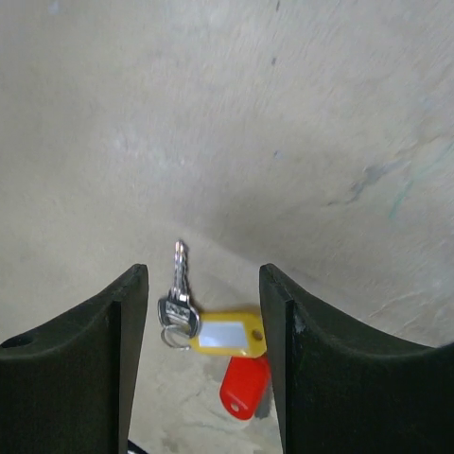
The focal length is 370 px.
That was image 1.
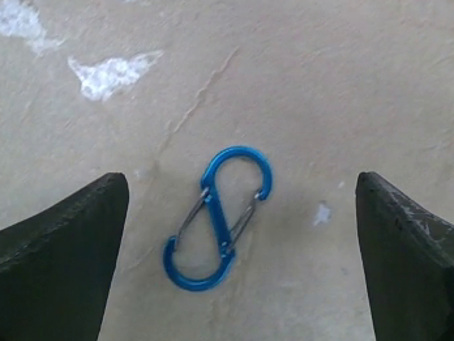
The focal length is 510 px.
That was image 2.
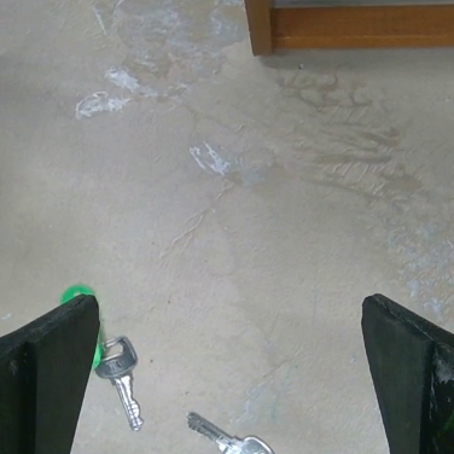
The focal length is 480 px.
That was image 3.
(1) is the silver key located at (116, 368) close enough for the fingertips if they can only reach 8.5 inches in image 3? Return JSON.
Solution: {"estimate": true}
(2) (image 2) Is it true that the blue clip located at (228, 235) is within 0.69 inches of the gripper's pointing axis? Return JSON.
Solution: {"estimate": false}
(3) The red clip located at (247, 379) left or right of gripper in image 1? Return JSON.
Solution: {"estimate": "right"}
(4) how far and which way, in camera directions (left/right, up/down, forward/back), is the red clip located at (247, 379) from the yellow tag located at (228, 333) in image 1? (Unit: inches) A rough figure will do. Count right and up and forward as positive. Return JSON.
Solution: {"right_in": 0, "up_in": -1, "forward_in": 0}
